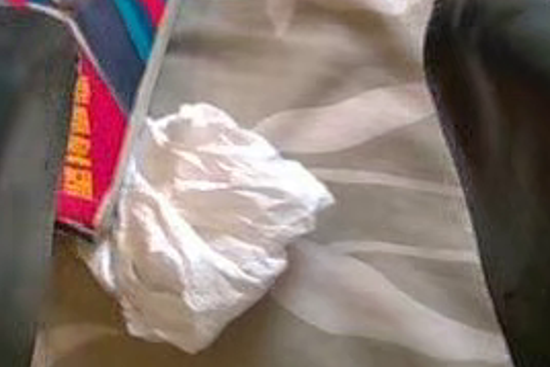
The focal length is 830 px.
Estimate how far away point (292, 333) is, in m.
0.20
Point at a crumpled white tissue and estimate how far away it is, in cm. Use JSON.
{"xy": [210, 224], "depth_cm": 18.6}
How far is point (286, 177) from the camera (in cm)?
18.9
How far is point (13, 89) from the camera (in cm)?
7.4
